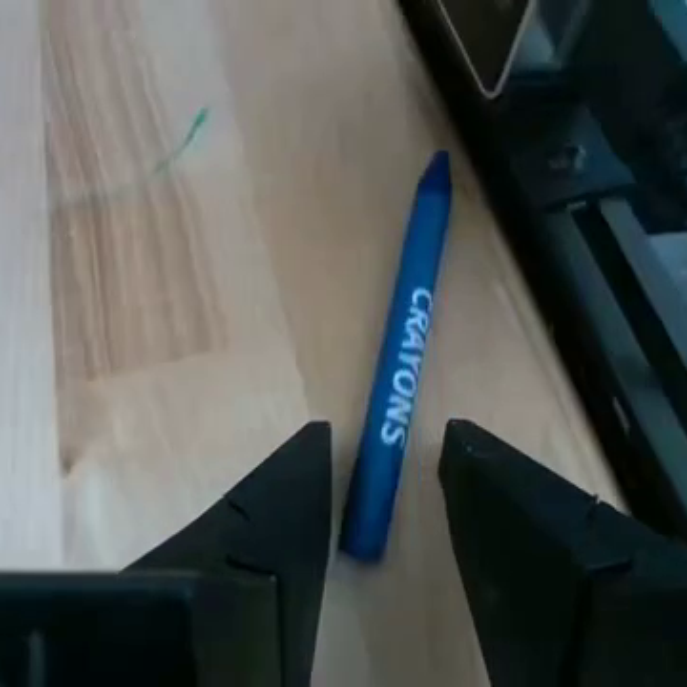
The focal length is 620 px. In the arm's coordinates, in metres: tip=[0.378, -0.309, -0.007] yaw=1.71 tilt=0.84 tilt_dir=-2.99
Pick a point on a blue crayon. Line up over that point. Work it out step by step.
Blue crayon: pixel (401, 371)
Going straight down, the gripper lands at: (389, 456)
Gap right in the image ≈ 0.003 m
Gap up in the image ≈ 0.016 m
Image right, in the arm's axes = (cos(yaw), sin(yaw)) = (cos(1.71), sin(1.71)) = (-0.139, 0.990)
Image up, in the arm's axes = (-sin(yaw), cos(yaw)) = (-0.990, -0.139)
Move = gap right × image right + gap up × image up = 0.003 × (-0.139, 0.990) + 0.016 × (-0.990, -0.139) = (-0.016, 0.001) m
Goal = tip + move = (0.378, -0.309) + (-0.016, 0.001) = (0.362, -0.308) m
Distance to move = √((-0.016)² + 0.001²) = 0.016 m
Lined up already (within 0.02 m)? 0.016 < 0.02, so yes
